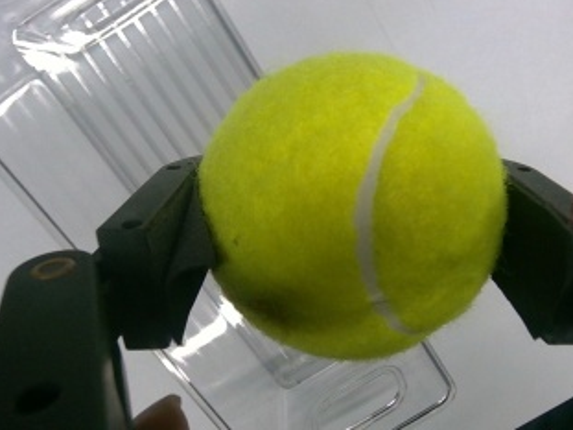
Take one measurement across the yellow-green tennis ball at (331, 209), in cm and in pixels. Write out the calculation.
Real span ≈ 6.5 cm
Edges: (212, 229), (503, 181)
Apparent span = sqrt((503 - 212)^2 + (229 - 181)^2) = 295 px
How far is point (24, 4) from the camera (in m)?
0.192
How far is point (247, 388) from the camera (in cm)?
25.5
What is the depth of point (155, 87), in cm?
20.7
